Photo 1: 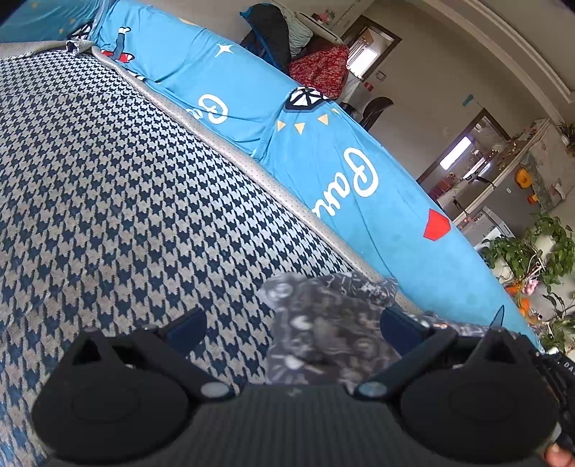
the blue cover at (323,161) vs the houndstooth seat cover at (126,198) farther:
The blue cover
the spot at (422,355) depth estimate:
73 mm
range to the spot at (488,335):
75 mm
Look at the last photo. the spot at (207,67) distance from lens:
424 mm
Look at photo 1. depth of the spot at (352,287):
361 mm
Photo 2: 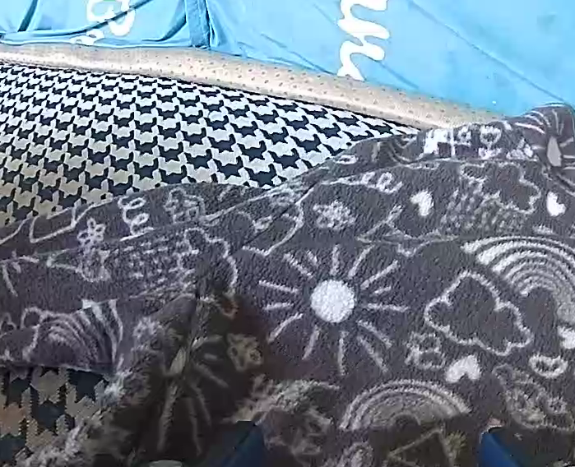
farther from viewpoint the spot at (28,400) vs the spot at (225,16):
The spot at (225,16)
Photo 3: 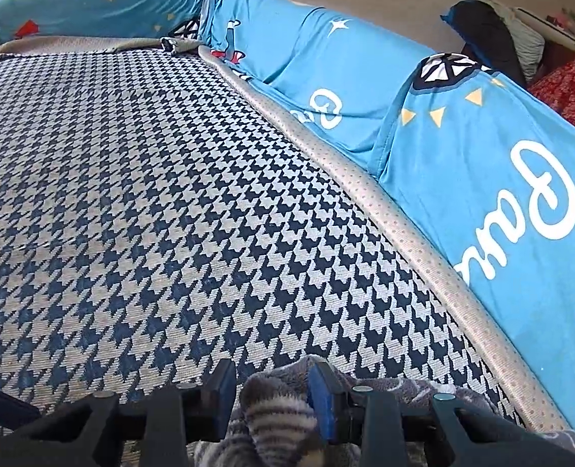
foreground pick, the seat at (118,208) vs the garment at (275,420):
The garment
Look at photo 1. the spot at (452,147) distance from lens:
3532 mm
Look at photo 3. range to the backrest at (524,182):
269 mm
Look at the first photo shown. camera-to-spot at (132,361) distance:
77 mm
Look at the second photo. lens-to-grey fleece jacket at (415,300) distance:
233 mm
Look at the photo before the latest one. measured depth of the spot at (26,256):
269 mm
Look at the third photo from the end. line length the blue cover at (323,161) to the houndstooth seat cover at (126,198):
318 mm
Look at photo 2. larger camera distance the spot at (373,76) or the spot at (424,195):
The spot at (373,76)
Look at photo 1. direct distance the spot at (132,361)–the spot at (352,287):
317 mm
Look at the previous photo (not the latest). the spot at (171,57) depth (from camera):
505 mm
